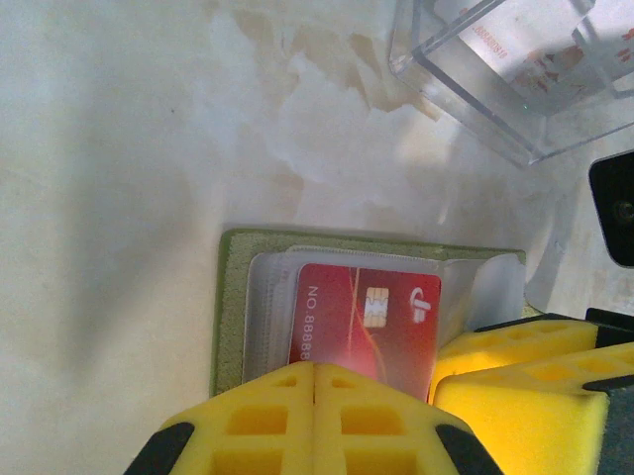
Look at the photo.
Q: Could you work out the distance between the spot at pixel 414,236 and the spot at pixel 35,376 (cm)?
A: 11.1 cm.
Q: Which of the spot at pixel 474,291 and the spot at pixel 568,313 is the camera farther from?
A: The spot at pixel 568,313.
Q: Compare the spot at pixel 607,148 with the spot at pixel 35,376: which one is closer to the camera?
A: The spot at pixel 35,376.
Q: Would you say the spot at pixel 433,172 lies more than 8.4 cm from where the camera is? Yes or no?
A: Yes.
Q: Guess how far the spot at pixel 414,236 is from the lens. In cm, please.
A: 13.5 cm.
